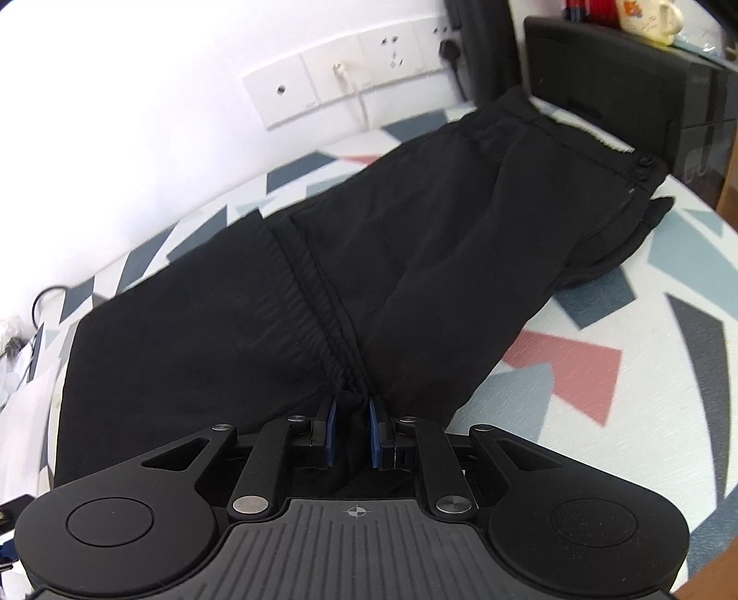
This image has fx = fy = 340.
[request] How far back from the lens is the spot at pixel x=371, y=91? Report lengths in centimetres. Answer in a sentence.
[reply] Measured from the camera, the spot at pixel x=371, y=91 is 45.1 centimetres away.
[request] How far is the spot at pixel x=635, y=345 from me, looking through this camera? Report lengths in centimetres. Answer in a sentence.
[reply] The camera sees the spot at pixel x=635, y=345 at a depth of 16.4 centimetres.
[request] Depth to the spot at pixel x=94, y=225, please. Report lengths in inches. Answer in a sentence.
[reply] Measured from the camera, the spot at pixel x=94, y=225 is 18.2 inches away.
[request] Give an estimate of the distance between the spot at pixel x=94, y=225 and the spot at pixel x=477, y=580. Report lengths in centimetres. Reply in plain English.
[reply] Straight-line distance, the spot at pixel x=94, y=225 to the spot at pixel x=477, y=580: 66.7 centimetres.
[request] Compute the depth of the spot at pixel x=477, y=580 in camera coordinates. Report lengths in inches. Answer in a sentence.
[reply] Looking through the camera, the spot at pixel x=477, y=580 is about 1.5 inches away.
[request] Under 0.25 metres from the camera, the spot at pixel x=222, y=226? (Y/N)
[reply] N
